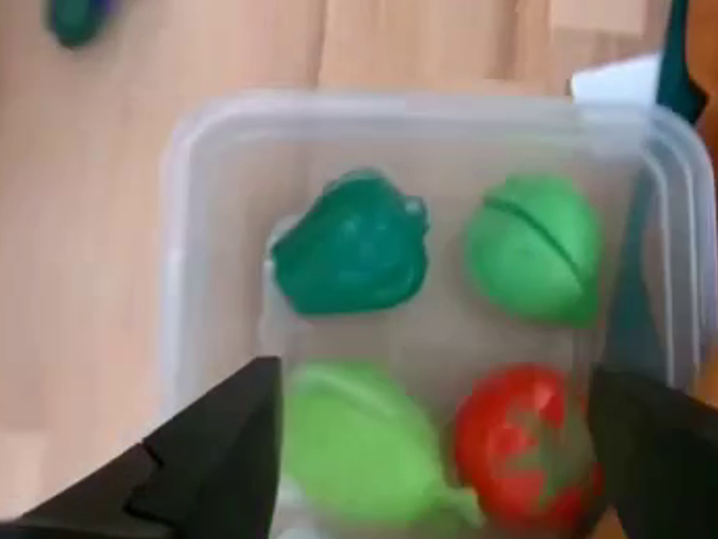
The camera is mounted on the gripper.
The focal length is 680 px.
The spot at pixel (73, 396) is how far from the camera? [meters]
0.263 m
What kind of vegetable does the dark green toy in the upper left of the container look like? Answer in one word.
Pepper
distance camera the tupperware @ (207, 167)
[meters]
0.212 m
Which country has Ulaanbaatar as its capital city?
Mongolia
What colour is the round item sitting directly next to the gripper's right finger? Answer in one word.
Red
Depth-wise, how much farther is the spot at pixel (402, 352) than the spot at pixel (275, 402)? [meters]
0.174 m
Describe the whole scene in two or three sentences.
A clear plastic container sits on a light wooden surface and holds several toy fruits and vegetables in green and red. Two dark gripper fingers reach in from the bottom corners of the view. Outside the container, a small blurry dark green and purple item lies at the upper left.
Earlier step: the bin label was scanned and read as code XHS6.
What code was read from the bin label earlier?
The bin label was read as code XHS6.
